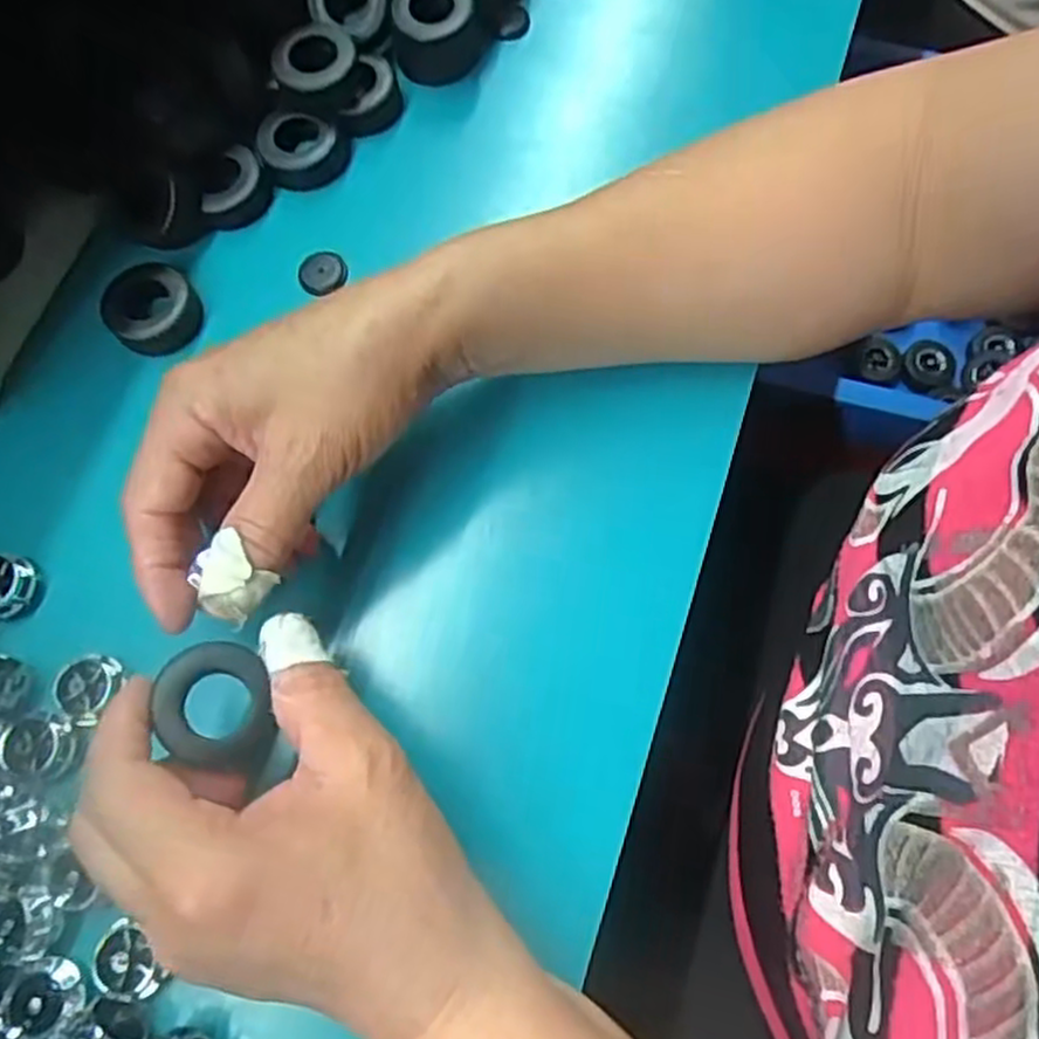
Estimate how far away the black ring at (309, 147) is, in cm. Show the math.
Endpoints: (256, 149), (351, 149)
Physical size ≈ 4.3 cm
Size in pixels = 351 − 256 = 95 px
Focal length ≈ 820 px
Distance = focal length × physical size ÷ size in pixels = 820 × 4.3 ÷ 95 = 37.1 cm
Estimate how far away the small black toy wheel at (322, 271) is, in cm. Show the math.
Endpoints: (297, 274), (348, 274)
Physical size ≈ 2.3 cm
Size in pixels = 348 − 297 = 51 px
Distance = focal length × physical size ÷ size in pixels = 820 × 2.3 ÷ 51 = 37.0 cm
